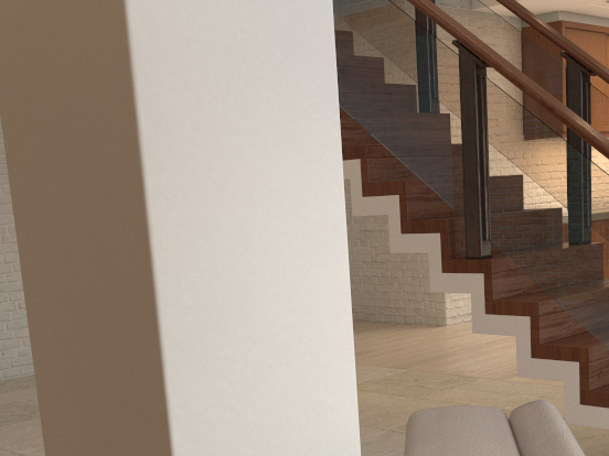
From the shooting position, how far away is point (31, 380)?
743 cm

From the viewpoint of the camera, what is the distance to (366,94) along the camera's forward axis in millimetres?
4990

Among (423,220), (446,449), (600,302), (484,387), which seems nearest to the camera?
(446,449)

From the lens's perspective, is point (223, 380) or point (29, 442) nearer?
point (223, 380)

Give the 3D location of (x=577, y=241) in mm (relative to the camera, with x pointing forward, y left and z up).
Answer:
(4133, -1175, -57)

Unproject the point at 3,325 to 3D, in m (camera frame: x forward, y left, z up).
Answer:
(7.58, 2.33, -0.77)

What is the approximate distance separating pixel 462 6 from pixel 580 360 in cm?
238

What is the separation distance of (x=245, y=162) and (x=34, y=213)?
1.38 ft

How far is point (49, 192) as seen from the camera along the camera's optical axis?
1779 millimetres

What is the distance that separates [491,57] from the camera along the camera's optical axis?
172 inches

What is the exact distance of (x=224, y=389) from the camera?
1.65m

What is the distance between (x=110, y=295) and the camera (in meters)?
1.66

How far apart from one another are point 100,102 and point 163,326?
37 centimetres

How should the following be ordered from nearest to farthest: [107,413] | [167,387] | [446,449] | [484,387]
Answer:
[167,387]
[107,413]
[446,449]
[484,387]

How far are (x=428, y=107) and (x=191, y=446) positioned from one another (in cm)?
333

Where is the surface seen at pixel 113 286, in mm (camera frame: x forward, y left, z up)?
(1655, 323, -102)

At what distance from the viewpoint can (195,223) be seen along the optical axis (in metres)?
1.63

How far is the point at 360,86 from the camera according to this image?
5018 mm

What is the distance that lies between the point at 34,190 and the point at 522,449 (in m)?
1.06

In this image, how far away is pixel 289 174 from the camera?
177cm

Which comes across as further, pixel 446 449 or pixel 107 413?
pixel 446 449

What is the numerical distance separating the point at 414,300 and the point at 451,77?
4.70 metres

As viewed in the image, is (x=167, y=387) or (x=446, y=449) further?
(x=446, y=449)
